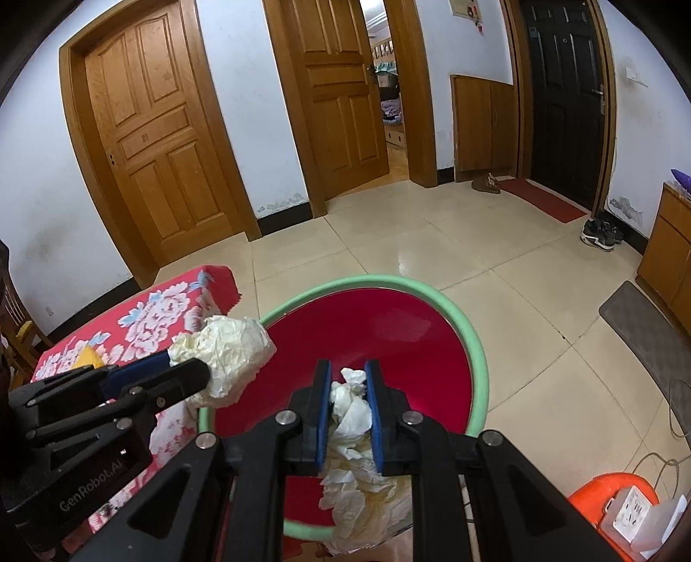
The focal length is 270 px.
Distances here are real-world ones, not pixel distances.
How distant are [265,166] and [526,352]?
157.3 centimetres

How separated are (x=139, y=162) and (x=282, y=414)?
1.943 meters

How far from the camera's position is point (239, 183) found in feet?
4.475

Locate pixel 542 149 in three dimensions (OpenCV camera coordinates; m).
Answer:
(1.704, -1.312, 1.542)

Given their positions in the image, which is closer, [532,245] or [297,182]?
[532,245]

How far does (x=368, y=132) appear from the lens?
181.7 cm

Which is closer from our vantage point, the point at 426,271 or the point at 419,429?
the point at 419,429

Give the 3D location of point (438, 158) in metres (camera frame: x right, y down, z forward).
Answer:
(0.688, -1.060, 1.691)

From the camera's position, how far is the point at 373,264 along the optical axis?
1.208 meters

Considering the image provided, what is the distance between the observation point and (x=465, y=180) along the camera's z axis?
1.838 metres

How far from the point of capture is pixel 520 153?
1699mm

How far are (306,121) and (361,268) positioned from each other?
958mm

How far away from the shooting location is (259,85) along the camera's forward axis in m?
1.031

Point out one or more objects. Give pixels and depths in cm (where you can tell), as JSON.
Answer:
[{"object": "crumpled white tissue", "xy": [353, 415], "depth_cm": 9.2}, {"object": "power strip", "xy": [621, 510]}]

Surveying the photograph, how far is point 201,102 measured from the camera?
1068 millimetres

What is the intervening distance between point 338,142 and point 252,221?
0.866 meters

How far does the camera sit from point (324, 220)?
1.625 m
